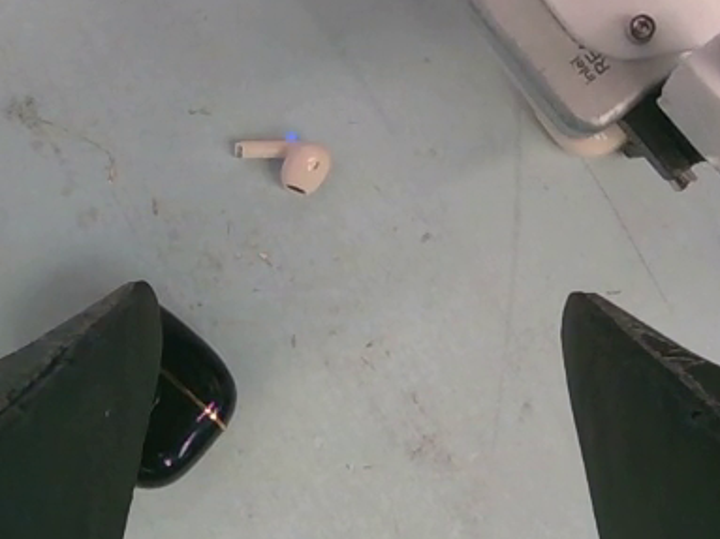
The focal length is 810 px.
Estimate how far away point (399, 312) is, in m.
0.276
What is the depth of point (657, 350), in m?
0.115
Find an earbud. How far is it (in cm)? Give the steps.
Position in the image: (309, 162)
Opposite edges: (252, 140), (326, 177)
Apparent span = √((326 − 252)² + (177 − 140)²) = 83 px
Actual span ≈ 2.8 cm
Depth = focal length × actual span / apparent span = 810 × 2.8 / 83 = 27.3 cm
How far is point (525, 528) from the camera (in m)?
0.267
